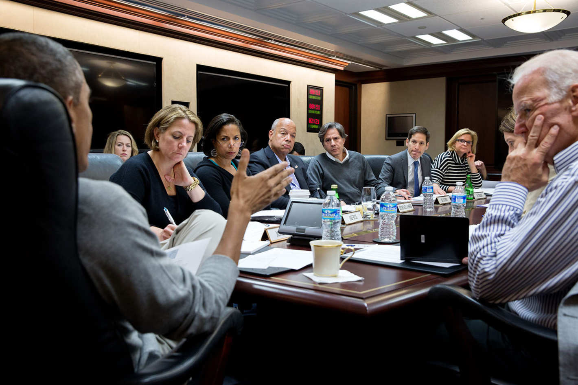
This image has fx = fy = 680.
Operator: will need to grip the black tablet device @ column 302, row 218, how wide is it
Robot: roughly 0.19 m
Operator: check: width of the plastic water bottle @ column 388, row 215 < 0.04 m?
Robot: no
Operator: What's the distance to the plastic water bottle @ column 388, row 215 from the camera position?
Robot: roughly 2.50 m
Operator: What's the overall length of the plastic water bottle @ column 388, row 215?
Robot: roughly 0.20 m
Operator: In this picture, how far from the camera is the white coffee mug?
Robot: roughly 1.89 m
